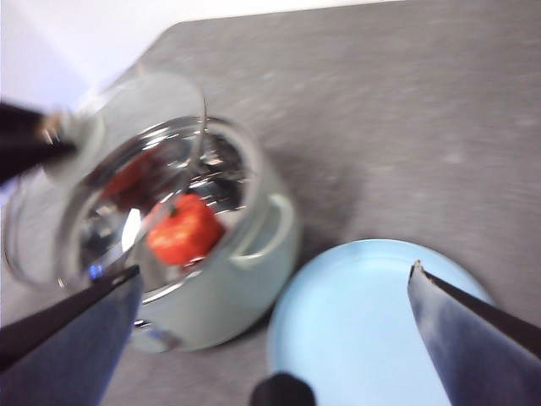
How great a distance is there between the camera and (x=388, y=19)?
2.096 feet

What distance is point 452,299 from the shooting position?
0.10 m

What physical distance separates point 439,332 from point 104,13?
115.9 cm

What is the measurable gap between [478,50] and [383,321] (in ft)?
1.31

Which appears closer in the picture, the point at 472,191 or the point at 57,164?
the point at 57,164

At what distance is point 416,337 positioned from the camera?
13.50 inches

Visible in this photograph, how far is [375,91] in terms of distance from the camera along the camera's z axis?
550mm

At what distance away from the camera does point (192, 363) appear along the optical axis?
41.5 centimetres

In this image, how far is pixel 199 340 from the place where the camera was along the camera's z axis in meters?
0.36

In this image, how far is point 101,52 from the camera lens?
3.698ft

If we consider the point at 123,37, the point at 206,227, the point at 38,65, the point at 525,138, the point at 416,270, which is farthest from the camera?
the point at 38,65

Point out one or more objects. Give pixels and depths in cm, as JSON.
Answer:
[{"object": "orange-red pumpkin", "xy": [182, 230], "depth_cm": 38.2}, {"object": "steamer", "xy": [248, 274], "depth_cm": 34.0}, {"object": "plate", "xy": [355, 326], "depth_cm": 36.9}, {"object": "raised lid", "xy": [128, 152], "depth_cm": 44.1}]

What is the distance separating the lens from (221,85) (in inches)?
28.11

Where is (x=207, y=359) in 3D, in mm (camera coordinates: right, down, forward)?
(-75, 169, 411)

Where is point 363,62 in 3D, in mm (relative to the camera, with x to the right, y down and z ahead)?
(134, -219, 599)

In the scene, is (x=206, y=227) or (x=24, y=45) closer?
(x=206, y=227)

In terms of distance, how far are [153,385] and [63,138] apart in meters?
0.27

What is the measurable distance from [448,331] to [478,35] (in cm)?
56.3
